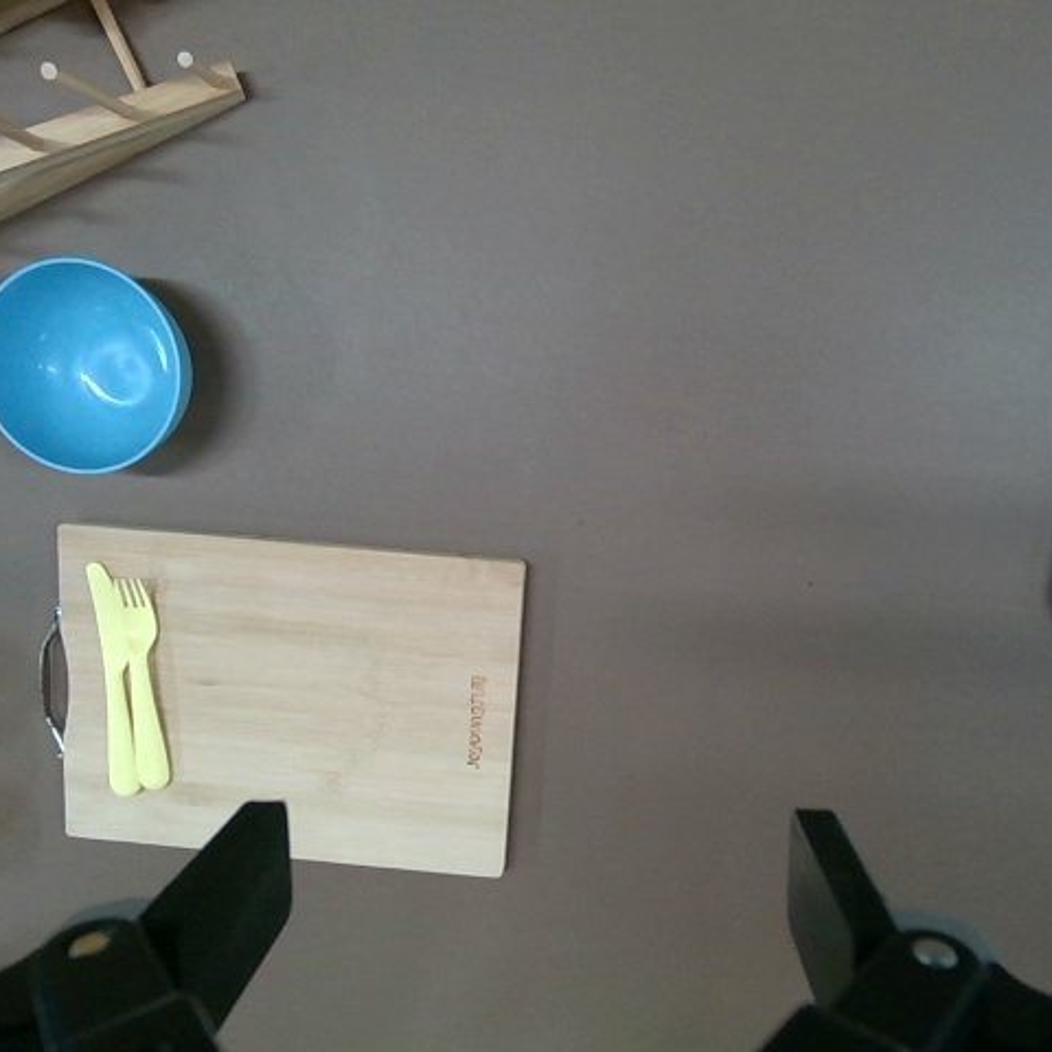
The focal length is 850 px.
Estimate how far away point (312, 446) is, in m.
0.592
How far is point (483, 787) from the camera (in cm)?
61.7
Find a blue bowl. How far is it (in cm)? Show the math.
Pixel: (84, 371)
Edge pixels: (8, 437), (150, 295)
Size in pixels = √((150 − 8)² + (437 − 295)²) = 201 px
Real size ≈ 13.2 cm
Distance from the camera = focal length × real size / size in pixels = 850 × 13.2 / 201 = 55.8 cm
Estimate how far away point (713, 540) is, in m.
0.597
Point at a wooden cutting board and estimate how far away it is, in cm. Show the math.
Pixel: (336, 680)
Edge pixels: (68, 683), (514, 719)
Size in pixels = √((514 − 68)² + (719 − 683)²) = 447 px
Real size ≈ 32.6 cm
Distance from the camera = focal length × real size / size in pixels = 850 × 32.6 / 447 = 62.0 cm
